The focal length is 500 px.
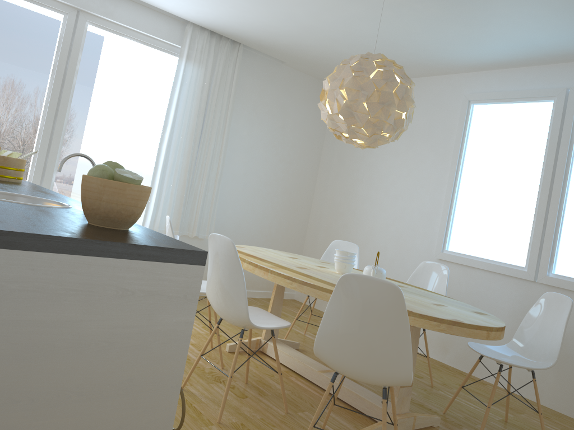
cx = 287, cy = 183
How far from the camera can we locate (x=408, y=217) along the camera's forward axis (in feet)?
16.4

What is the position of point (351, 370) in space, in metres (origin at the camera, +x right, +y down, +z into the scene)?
(0.27, 0.79, 2.09)

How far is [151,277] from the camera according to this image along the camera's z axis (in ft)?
4.16

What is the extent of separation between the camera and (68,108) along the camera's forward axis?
14.4 feet

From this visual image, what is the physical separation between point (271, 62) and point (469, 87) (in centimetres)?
215

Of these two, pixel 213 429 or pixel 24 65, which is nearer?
pixel 213 429

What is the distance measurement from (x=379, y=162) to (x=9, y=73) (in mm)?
3634

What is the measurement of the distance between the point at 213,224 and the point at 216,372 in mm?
2263

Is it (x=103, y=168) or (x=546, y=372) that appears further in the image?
(x=546, y=372)

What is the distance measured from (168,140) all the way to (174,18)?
1201 mm

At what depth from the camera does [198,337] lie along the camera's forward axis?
3773 millimetres

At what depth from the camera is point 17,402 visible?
110 centimetres

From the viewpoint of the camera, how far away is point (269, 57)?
557cm

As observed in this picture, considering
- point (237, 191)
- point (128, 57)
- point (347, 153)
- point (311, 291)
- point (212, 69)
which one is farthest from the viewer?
point (347, 153)

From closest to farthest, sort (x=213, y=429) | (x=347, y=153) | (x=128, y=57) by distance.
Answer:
(x=213, y=429), (x=128, y=57), (x=347, y=153)

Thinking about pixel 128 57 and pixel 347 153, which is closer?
pixel 128 57

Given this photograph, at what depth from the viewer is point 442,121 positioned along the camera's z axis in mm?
4897

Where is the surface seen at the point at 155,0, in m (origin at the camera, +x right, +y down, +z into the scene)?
(-1.18, -1.65, 4.46)

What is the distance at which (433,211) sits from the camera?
15.7ft

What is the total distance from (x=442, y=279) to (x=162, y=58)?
331 cm

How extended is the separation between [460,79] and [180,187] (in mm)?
2938

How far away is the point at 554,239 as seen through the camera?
3.87 m

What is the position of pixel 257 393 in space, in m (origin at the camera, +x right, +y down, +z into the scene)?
(-0.17, 1.23, 2.92)
